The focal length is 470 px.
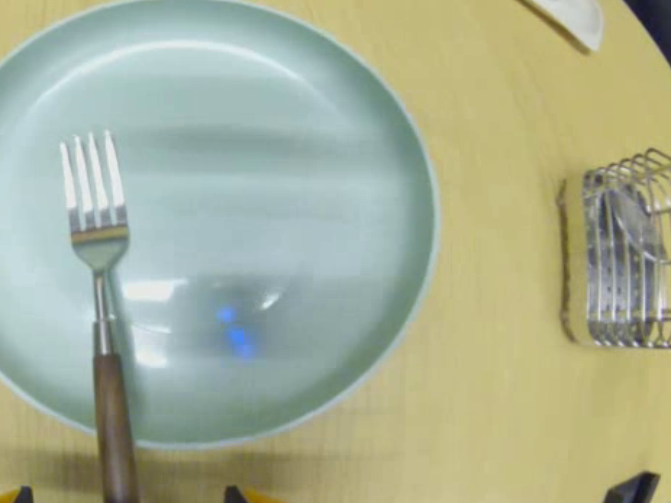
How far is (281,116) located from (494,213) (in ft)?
0.393

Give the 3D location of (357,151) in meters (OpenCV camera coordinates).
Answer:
(0.012, -0.050, 0.206)

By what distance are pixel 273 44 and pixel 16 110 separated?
0.398 feet

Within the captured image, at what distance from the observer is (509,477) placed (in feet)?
0.689

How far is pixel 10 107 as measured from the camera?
0.155m

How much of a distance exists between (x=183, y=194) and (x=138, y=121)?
0.044m

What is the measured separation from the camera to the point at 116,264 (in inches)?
6.63

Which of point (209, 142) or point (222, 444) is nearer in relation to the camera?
point (222, 444)

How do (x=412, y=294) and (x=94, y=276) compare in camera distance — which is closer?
(x=94, y=276)

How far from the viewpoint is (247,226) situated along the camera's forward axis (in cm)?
18.8

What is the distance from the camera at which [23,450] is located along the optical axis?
0.144m

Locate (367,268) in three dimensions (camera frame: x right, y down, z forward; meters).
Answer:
(0.014, 0.008, 0.196)

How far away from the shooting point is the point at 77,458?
15.1 cm

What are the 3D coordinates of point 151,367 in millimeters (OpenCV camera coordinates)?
(-69, 51, 164)

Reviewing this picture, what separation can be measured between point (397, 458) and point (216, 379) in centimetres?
9.5

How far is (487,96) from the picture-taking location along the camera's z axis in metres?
0.254

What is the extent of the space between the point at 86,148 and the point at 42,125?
2.5 cm

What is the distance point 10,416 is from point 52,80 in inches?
6.82

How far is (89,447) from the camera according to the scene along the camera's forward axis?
154 mm

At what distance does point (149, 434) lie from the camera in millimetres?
149
